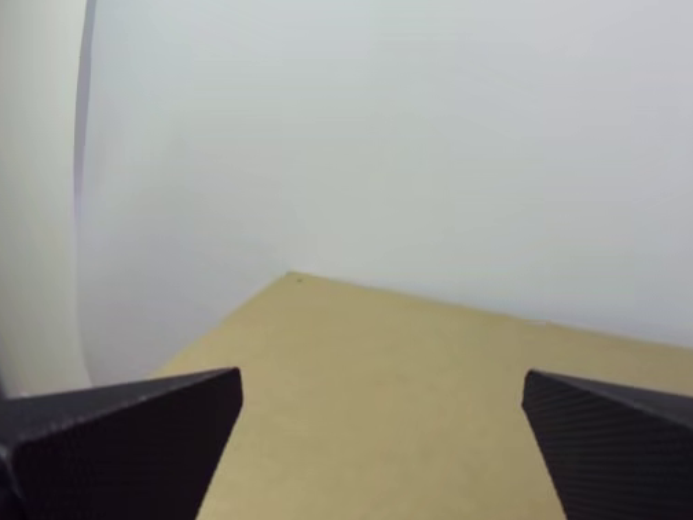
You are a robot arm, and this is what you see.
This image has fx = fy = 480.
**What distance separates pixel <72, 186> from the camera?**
About 26.9 in from the camera.

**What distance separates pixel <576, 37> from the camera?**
About 17.8 in from the camera.

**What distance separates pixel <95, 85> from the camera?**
About 24.5 in from the camera.

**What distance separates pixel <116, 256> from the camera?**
About 27.2 in from the camera.

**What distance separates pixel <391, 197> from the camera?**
About 22.0 in from the camera.

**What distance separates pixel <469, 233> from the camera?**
About 21.5 in from the camera.

